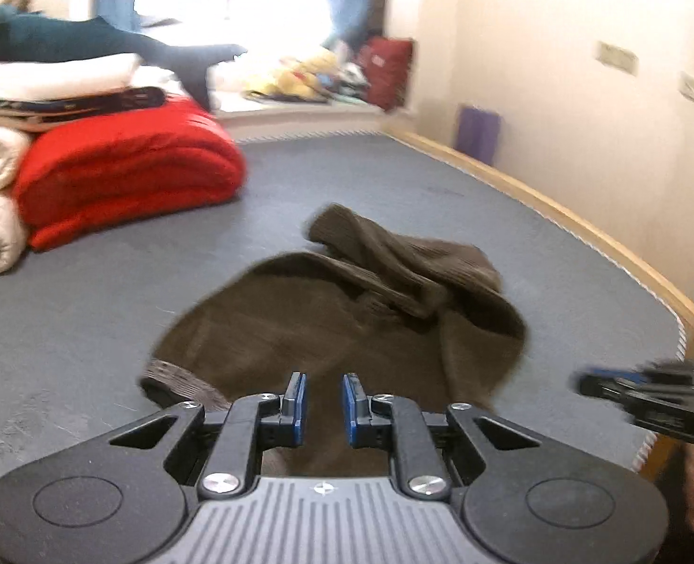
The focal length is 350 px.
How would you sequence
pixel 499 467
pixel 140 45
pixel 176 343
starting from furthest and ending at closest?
pixel 140 45, pixel 176 343, pixel 499 467

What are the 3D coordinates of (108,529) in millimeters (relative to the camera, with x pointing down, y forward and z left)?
(40, 37, 39)

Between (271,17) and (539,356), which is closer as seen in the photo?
(539,356)

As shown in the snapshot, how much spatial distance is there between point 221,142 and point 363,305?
54.3 cm

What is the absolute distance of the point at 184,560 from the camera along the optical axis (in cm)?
3.6

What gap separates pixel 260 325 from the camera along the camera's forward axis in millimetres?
512

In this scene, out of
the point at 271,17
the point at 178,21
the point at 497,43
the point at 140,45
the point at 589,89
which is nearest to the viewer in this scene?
the point at 140,45

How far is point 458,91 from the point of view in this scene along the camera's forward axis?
5.356 ft

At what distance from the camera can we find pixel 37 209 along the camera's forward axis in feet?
1.881

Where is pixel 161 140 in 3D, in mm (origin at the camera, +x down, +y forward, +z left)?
(-325, 671, 411)

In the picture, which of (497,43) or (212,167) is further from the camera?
(497,43)

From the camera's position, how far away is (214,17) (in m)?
1.647

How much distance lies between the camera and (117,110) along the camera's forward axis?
0.674m

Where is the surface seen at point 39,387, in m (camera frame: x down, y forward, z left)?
(0.154, 0.358, 0.456)

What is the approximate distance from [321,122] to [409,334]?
1278 millimetres

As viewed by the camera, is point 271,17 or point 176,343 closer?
point 176,343

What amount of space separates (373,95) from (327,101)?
9.82 inches

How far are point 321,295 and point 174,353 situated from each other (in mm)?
251

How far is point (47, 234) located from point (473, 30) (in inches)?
78.07

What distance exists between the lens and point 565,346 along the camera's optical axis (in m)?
0.553

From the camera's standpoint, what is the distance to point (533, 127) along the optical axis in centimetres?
134.4

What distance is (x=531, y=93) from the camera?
4.227 ft

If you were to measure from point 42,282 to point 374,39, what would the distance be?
73.51 inches
